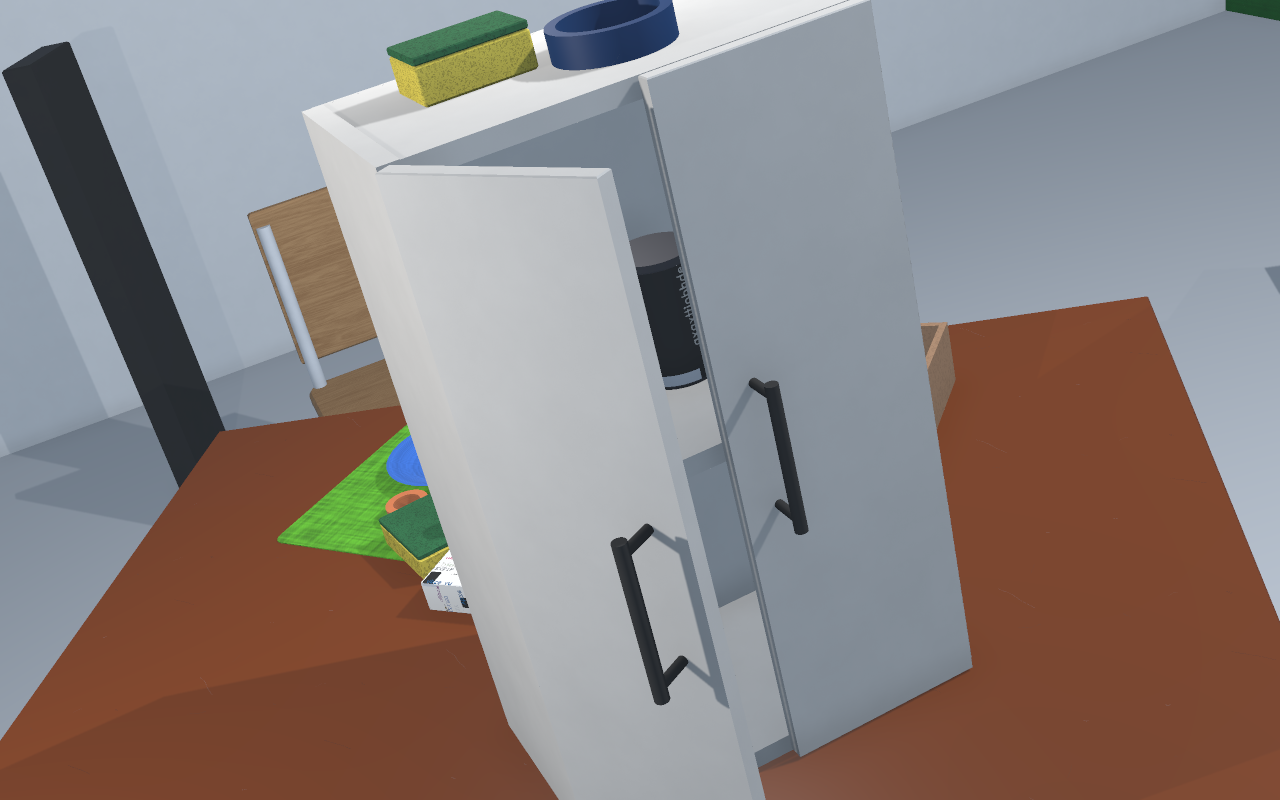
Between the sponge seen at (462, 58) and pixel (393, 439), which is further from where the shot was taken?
pixel (393, 439)
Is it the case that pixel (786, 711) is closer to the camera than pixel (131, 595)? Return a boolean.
true
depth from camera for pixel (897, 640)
1.26m
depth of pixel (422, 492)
1.76m
